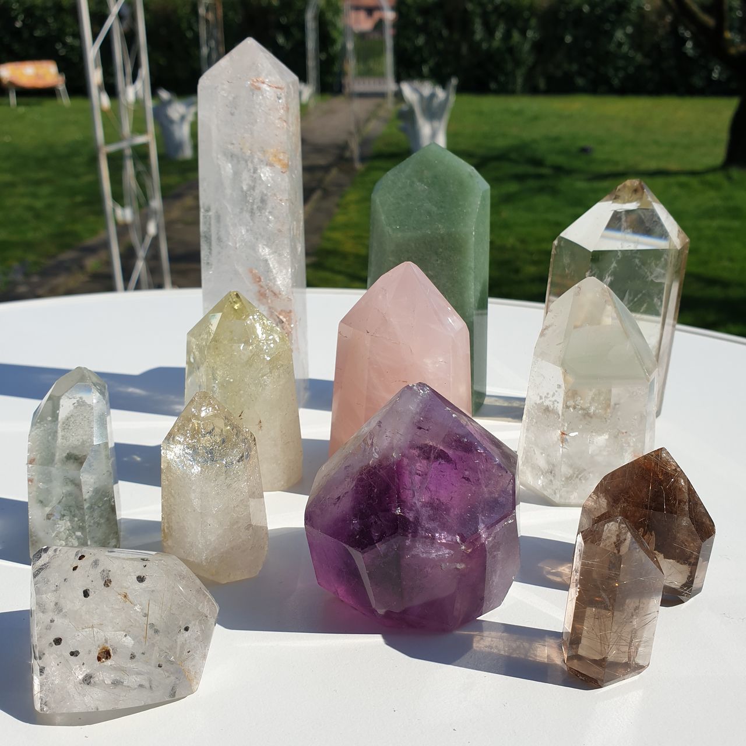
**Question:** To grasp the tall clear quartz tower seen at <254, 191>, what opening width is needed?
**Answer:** About 4.0 centimetres.

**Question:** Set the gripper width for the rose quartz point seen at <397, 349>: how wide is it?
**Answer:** About 5.4 centimetres.

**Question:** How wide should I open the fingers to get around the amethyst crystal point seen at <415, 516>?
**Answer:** About 7.2 centimetres.

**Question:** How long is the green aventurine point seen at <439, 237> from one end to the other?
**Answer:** About 9.8 centimetres.

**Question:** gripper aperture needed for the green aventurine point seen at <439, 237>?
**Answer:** About 4.9 centimetres.

